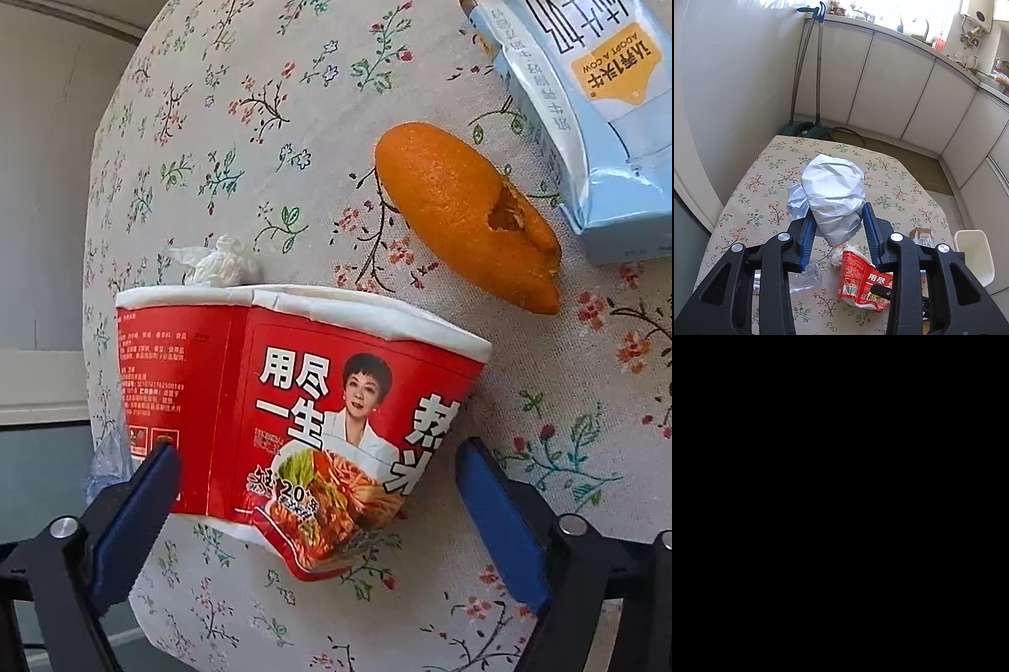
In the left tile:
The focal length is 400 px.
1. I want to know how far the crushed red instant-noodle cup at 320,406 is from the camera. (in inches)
4.8 inches.
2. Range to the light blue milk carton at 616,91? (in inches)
2.6 inches.
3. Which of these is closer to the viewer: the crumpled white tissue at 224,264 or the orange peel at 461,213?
The orange peel.
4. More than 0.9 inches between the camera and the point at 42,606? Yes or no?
Yes.
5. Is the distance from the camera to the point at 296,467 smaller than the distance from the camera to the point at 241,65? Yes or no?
Yes.
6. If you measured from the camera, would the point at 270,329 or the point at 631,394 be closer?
The point at 631,394.
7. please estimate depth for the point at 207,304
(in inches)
5.6 inches.
